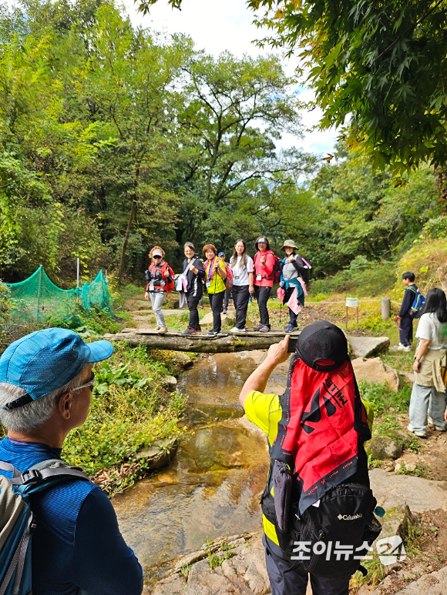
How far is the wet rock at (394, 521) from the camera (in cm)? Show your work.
Edges: (404, 503), (404, 540)
Physical size ≈ 29.5 cm
Apparent size = 540 - 503 = 37 px
Focal length ≈ 330 px
Distance from the camera = focal length × physical size / apparent size = 330 × 29.5 / 37 = 263.1 cm
